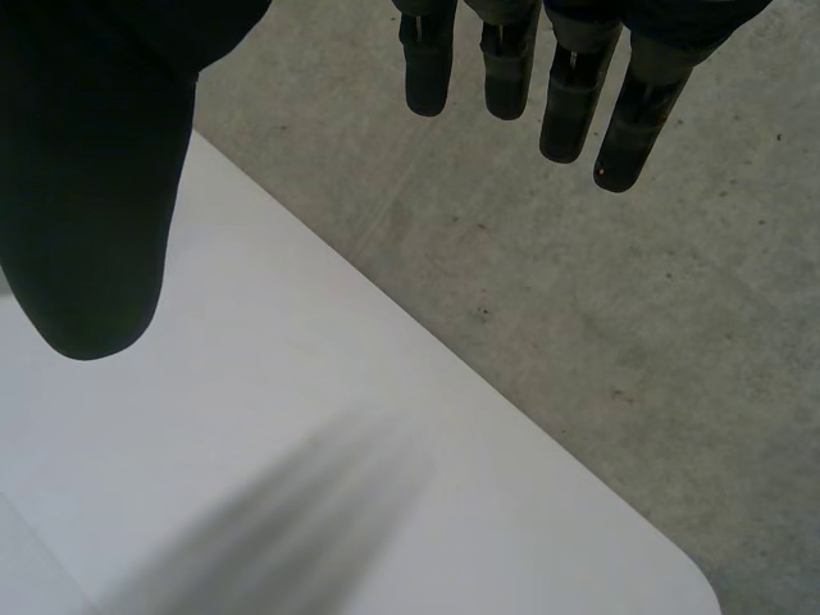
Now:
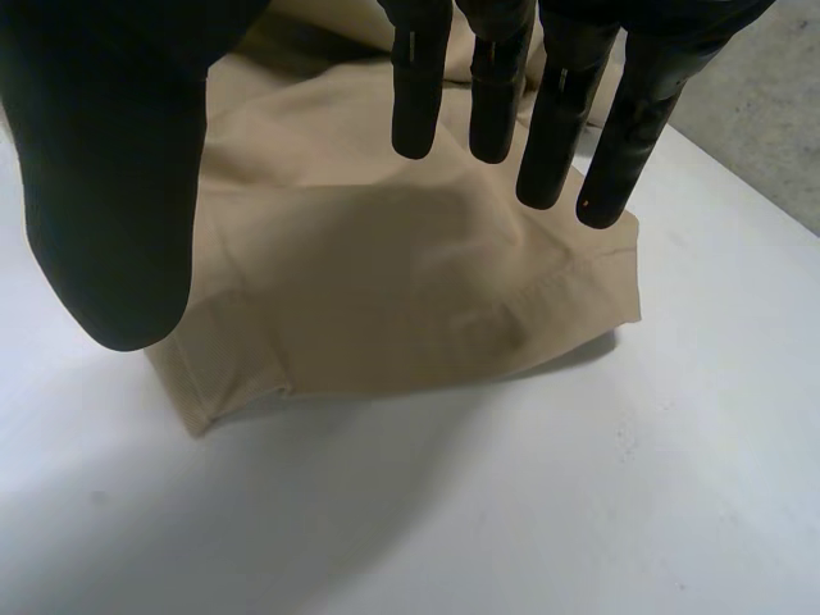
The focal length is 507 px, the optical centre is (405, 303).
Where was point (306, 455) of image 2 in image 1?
out of view
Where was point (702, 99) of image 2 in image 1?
[396, 266]
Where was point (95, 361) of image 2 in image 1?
out of view
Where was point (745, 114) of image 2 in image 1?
[427, 281]
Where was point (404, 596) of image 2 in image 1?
out of view
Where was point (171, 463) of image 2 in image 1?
out of view
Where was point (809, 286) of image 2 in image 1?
[472, 432]
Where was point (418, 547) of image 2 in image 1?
out of view
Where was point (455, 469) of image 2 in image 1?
out of view
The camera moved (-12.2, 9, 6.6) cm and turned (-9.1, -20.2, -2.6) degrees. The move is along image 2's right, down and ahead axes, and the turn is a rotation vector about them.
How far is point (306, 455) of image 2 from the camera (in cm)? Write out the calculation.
Match in image 1: out of view, so can't triangulate
Depth by eye ≈ 28.5 cm
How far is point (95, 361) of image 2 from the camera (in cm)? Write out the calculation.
Match in image 1: out of view, so can't triangulate
Depth by eye ≈ 27.7 cm
